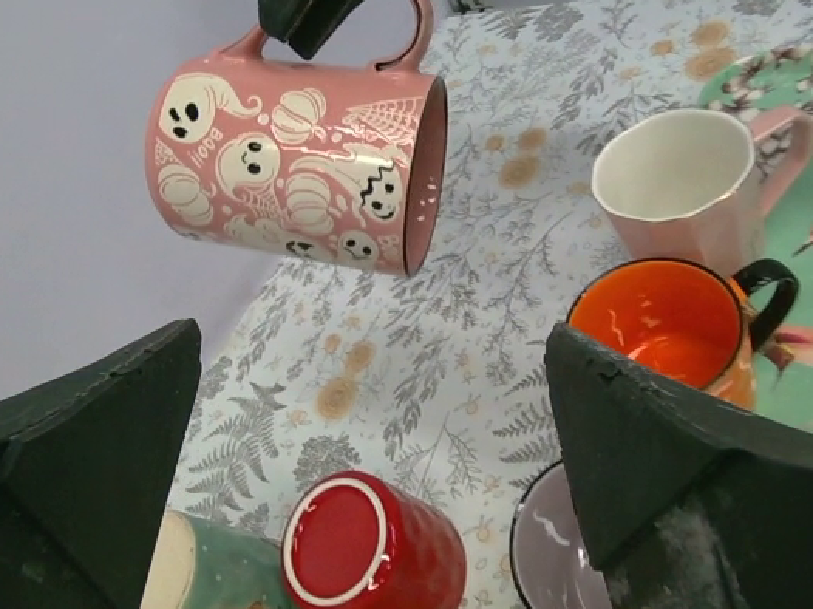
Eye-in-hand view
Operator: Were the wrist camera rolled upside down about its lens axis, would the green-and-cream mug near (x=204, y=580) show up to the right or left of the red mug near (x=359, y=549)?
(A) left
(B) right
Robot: (B)
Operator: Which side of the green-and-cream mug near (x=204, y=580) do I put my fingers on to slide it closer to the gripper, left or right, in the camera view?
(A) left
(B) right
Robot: (A)
